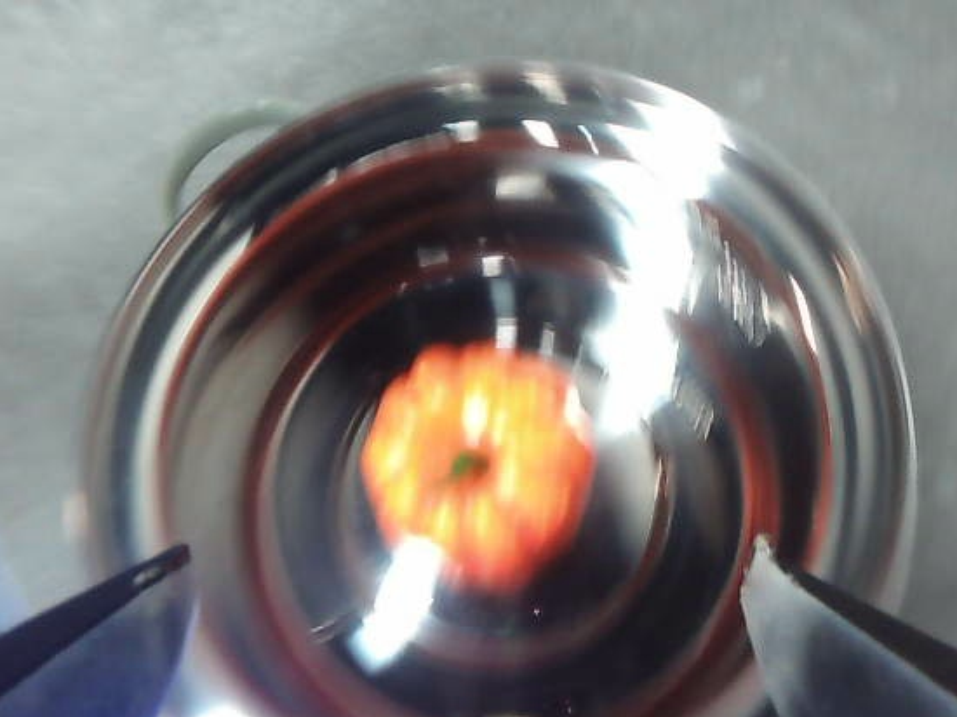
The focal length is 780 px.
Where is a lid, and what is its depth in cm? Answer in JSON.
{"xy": [573, 221], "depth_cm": 27.7}
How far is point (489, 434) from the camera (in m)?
0.248
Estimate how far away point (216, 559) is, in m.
0.275
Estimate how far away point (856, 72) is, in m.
0.394
